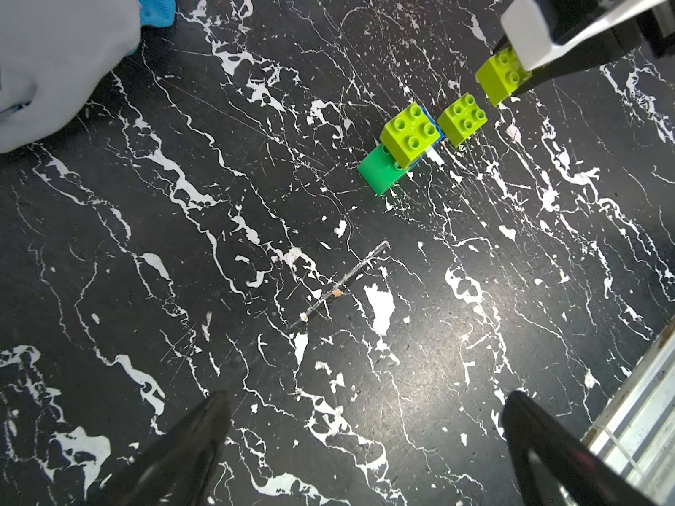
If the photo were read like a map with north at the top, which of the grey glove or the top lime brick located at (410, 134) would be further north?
The grey glove
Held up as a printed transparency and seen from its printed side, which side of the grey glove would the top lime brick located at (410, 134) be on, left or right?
Right
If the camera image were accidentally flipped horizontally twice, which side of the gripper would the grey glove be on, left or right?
Left
